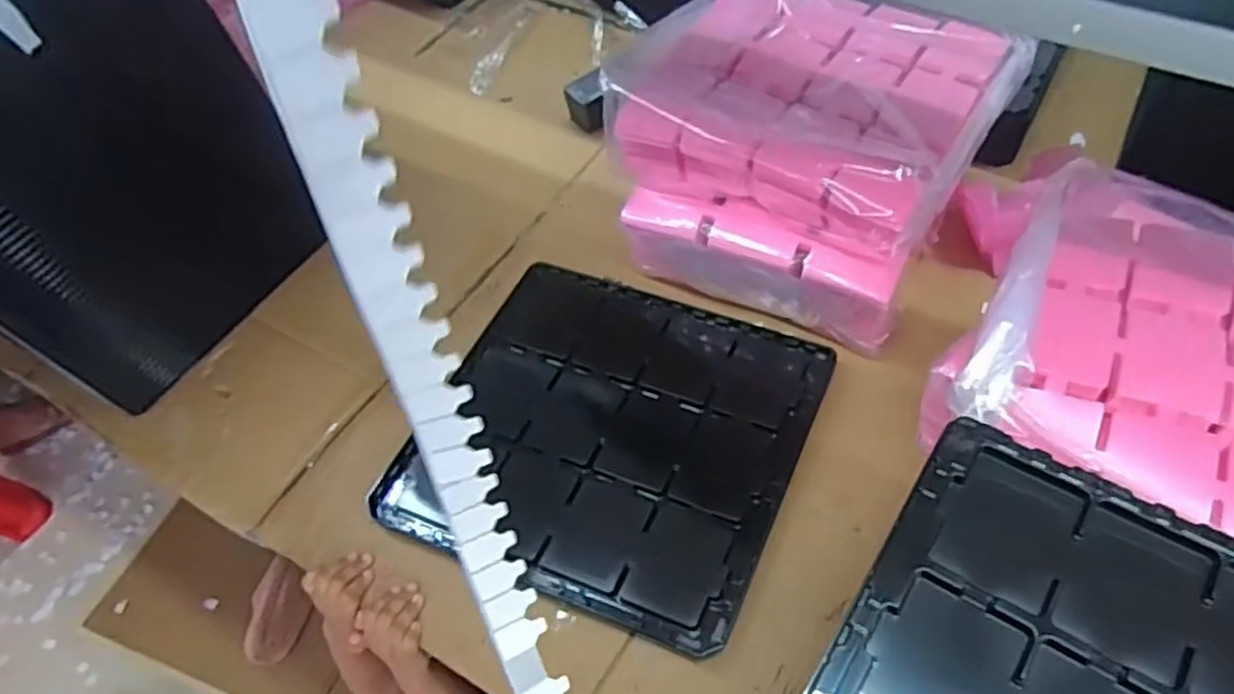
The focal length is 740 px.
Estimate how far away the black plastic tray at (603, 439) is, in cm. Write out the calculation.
Edges: (388, 465), (742, 603)
Physical size ≈ 39.1 cm
Size in pixels = √((742 − 388)² + (603 − 465)²) = 380 px
Depth = focal length × physical size ÷ size in pixels = 740 × 39.1 ÷ 380 = 76.1 cm
